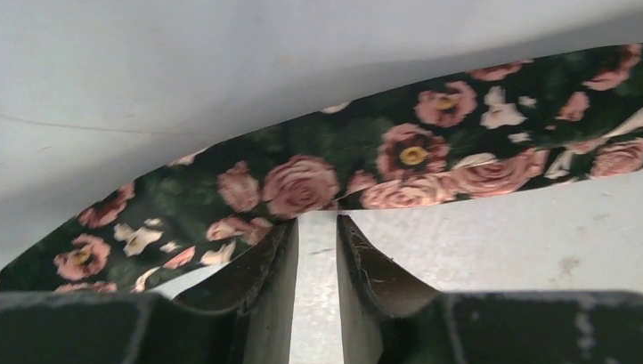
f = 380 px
> What depth would a depth sensor at the camera report for the point at (45, 101) (millimetres)?
115 millimeters, roughly.
> How far off is the point at (599, 159) from whoever took this picture (millimetres)?
Its depth is about 146 millimeters.
> Which of these is closer to the viewer: the point at (362, 69) or the point at (508, 246)?
The point at (362, 69), it seems.
> Can you tell how far the point at (75, 363) is from the camera (millimetres)?
That's 31 millimeters.
> Compute the depth of the point at (455, 220) in camera coordinates. Report lengths in millimetres.
Roughly 161 millimeters from the viewpoint.
